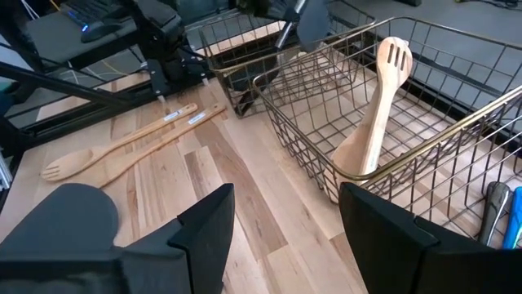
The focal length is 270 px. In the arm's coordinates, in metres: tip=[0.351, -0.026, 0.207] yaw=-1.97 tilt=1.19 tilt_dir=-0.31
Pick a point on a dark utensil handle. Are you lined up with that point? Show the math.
Dark utensil handle: pixel (499, 191)
Where the gripper would land if it went straight down: below the image
Offset right in the image: about 0.216 m
Offset up in the image: about 0.119 m
Image right, in the arm's axes = (cos(yaw), sin(yaw)) = (cos(-1.97), sin(-1.97)) = (-0.389, -0.921)
Image up, in the arm's axes = (-sin(yaw), cos(yaw)) = (0.921, -0.389)
Move = offset right * image right + offset up * image up = 0.216 * (-0.389, -0.921) + 0.119 * (0.921, -0.389) = (0.026, -0.245) m
Goal = tip + move = (0.351, -0.026) + (0.026, -0.245) = (0.377, -0.271) m
Length of the move = sqrt(0.026^2 + (-0.245)^2) = 0.246 m
Lined up (within 0.02 m)? 0.246 >= 0.02, so no
